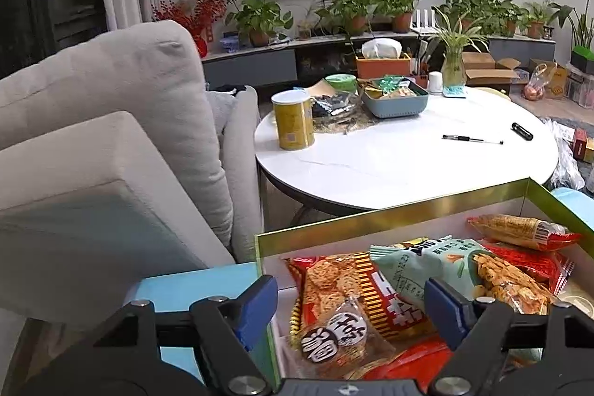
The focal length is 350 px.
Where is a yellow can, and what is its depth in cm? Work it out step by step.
Pixel: (293, 120)
Opposite edges: (290, 90), (296, 150)
Size in the image = sqrt((296 - 290)**2 + (150 - 90)**2) = 60 px
Actual size ~ 13.6 cm
Depth = focal length * actual size / size in the image = 350 * 13.6 / 60 = 79.3 cm
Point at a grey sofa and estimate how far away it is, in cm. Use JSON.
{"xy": [89, 150], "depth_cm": 22.9}
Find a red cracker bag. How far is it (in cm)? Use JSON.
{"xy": [343, 286], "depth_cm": 26.3}
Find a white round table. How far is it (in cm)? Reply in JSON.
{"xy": [405, 164], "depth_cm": 69.2}
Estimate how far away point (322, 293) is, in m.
0.258
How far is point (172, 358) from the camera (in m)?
0.246
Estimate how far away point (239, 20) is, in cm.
189.2
